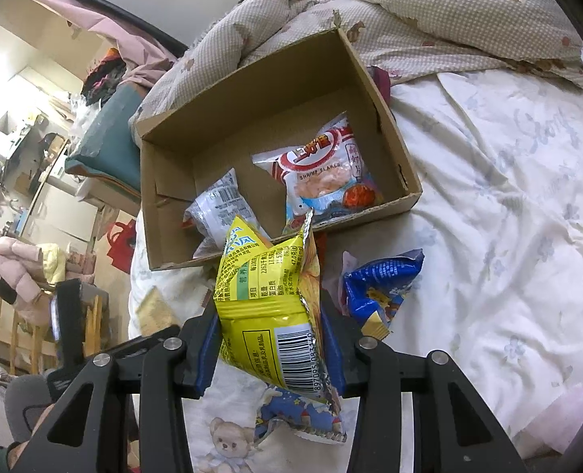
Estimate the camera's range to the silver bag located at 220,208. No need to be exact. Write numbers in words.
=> Twenty-eight centimetres.
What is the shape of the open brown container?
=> The open brown container is rectangular.
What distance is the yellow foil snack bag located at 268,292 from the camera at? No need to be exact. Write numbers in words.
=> Ten centimetres.
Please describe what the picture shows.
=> The picture shows a black gripper at a yellow foil packet in front of an open brown box holding other packets, with further packets lying on a light patterned cloth.
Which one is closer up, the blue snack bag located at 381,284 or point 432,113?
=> The blue snack bag located at 381,284.
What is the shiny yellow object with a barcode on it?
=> A foil snack bag
